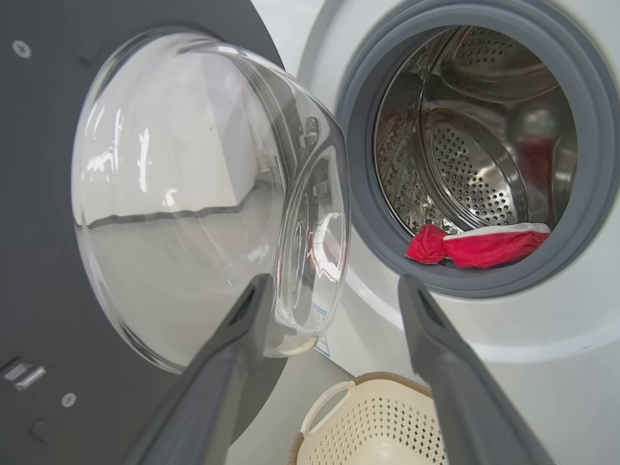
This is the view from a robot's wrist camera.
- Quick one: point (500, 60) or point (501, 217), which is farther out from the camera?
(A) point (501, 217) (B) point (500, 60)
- (A) point (501, 217)
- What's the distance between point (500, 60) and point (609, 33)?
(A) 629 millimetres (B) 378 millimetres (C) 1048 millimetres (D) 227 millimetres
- (B) 378 millimetres
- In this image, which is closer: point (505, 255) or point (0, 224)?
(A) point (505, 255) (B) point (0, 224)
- (B) point (0, 224)
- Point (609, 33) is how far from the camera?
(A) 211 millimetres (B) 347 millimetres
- (A) 211 millimetres
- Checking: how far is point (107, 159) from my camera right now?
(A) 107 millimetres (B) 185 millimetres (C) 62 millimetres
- (B) 185 millimetres
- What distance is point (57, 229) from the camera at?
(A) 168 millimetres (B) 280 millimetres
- (A) 168 millimetres
